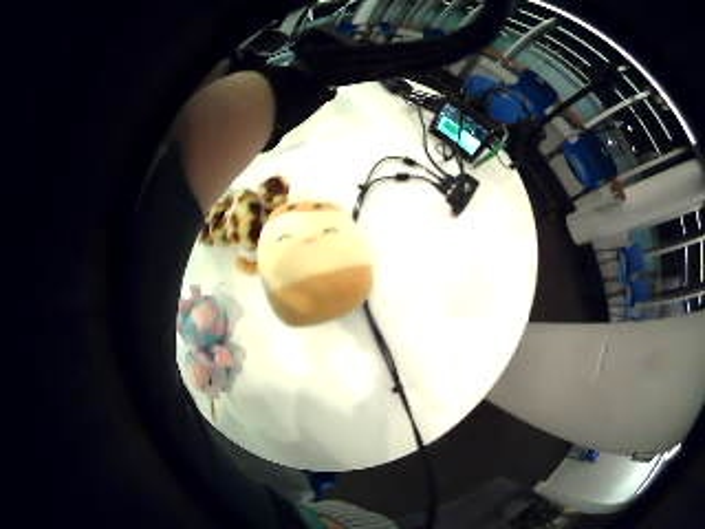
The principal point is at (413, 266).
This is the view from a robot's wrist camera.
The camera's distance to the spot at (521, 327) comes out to 294 mm.
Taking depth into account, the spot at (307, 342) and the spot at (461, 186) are 336 mm apart.
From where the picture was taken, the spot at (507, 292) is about 299 mm away.
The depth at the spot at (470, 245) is 293 mm.
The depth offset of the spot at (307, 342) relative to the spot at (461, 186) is -102 mm.
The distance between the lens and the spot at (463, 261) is 282 mm.
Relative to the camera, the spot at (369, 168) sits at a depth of 265 mm.
